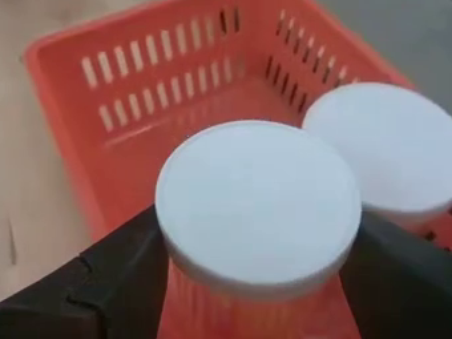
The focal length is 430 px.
Prompt: Relative to the basket located at (229,53), is the white cap located at (258,201) closer to or farther from the camera?
Response: closer

Prompt: To reach the basket located at (229,53) in this image, which way should the white cap located at (258,201) go vertically?
Response: up

Prompt: Based on the image, is the white cap located at (258,201) more than 0.7 inches across? Return a boolean.
Response: true

